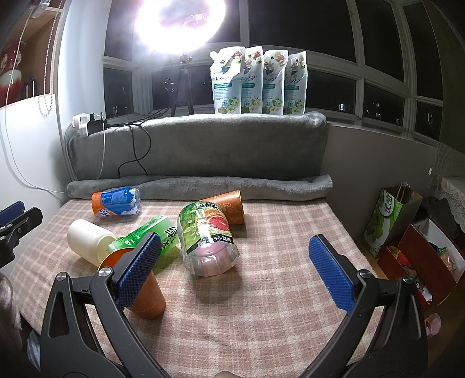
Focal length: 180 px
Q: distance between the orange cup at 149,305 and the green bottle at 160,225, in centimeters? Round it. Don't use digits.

fourteen centimetres

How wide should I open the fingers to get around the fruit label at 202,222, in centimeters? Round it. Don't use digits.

eight centimetres

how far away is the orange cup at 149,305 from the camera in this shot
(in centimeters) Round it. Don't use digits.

sixteen centimetres

